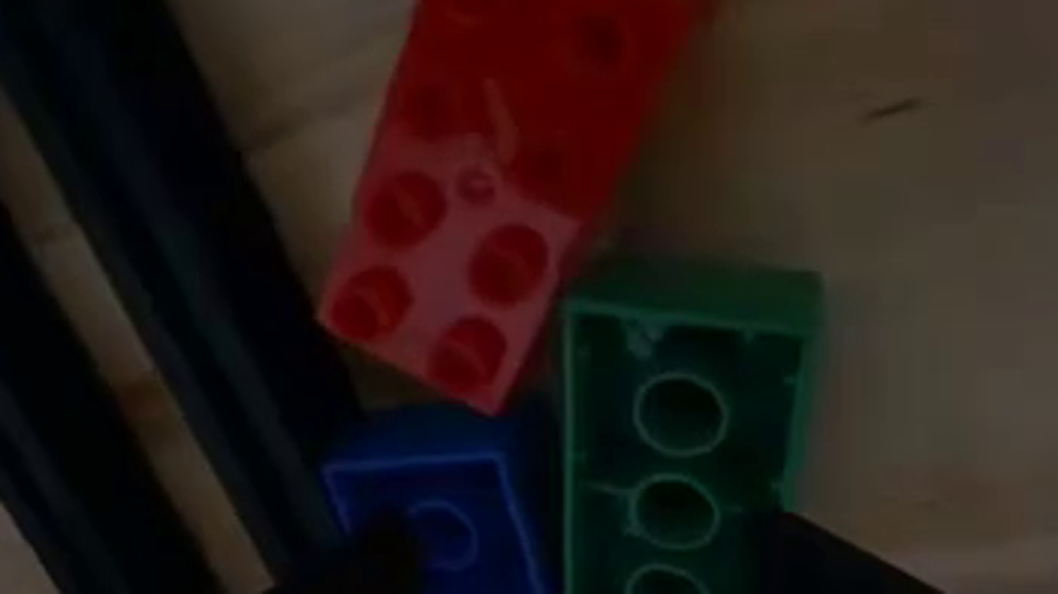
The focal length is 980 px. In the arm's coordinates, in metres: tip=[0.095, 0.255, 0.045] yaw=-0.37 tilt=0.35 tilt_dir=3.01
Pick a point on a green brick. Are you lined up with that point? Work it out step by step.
Green brick: pixel (691, 336)
Spot straight below the gripper: (646, 442)
Offset right in the image ~ 0.005 m
Offset up in the image ~ 0.015 m
Image right, in the arm's axes = (cos(yaw), sin(yaw)) = (cos(-0.37), sin(-0.37)) = (0.932, -0.362)
Image up, in the arm's axes = (-sin(yaw), cos(yaw)) = (0.362, 0.932)
Move = offset right * image right + offset up * image up = 0.005 * (0.932, -0.362) + 0.015 * (0.362, 0.932) = (0.010, 0.012) m
New position = tip + move = (0.095, 0.255) + (0.010, 0.012) = (0.105, 0.267) m
Distance to move = sqrt(0.010**2 + 0.012**2) = 0.016 m
Lined up (within 0.02 m)? 0.016 < 0.02, so yes
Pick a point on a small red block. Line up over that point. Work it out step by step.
Small red block: pixel (559, 19)
Spot straight below the gripper: (646, 442)
Offset right in the image ~ -0.013 m
Offset up in the image ~ 0.055 m
Image right, in the arm's axes = (cos(yaw), sin(yaw)) = (cos(-0.37), sin(-0.37)) = (0.932, -0.362)
Image up, in the arm's axes = (-sin(yaw), cos(yaw)) = (0.362, 0.932)
Move = offset right * image right + offset up * image up = -0.013 * (0.932, -0.362) + 0.055 * (0.362, 0.932) = (0.008, 0.056) m
New position = tip + move = (0.095, 0.255) + (0.008, 0.056) = (0.103, 0.311) m
Distance to move = sqrt(0.008**2 + 0.056**2) = 0.057 m
Already lined up (within 0.02 m)? 0.057 >= 0.02, so no
